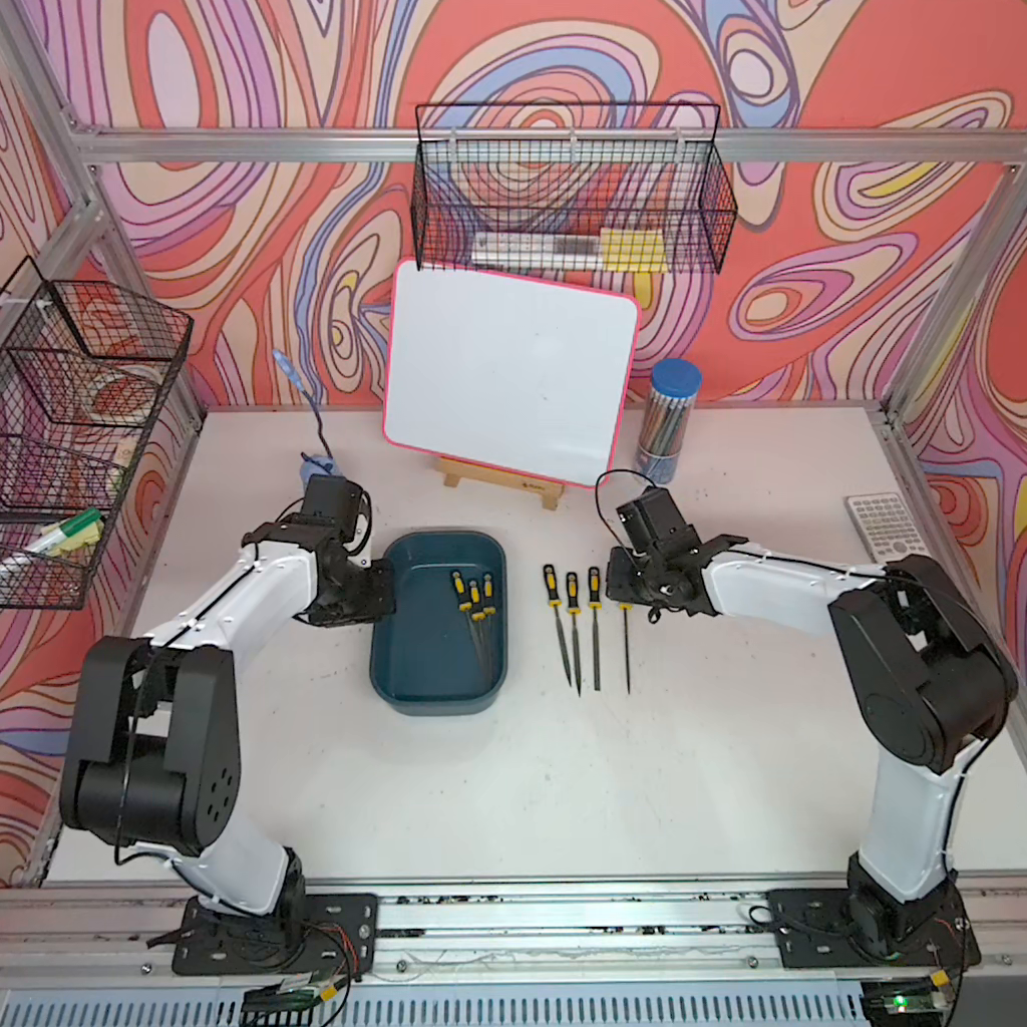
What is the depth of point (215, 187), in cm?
97.0
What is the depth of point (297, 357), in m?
1.185
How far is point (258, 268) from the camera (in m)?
1.065
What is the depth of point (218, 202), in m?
0.984
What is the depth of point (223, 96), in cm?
88.1
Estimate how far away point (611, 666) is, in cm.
93.9
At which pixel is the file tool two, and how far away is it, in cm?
(573, 588), 99.9 cm
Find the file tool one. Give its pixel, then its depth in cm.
(556, 602), 99.0 cm
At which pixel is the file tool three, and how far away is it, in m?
(593, 574), 1.012 m
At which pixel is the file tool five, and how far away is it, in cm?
(486, 581), 100.1 cm
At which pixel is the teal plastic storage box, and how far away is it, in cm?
(428, 657), 92.2 cm
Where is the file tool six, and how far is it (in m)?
(465, 606), 0.984 m
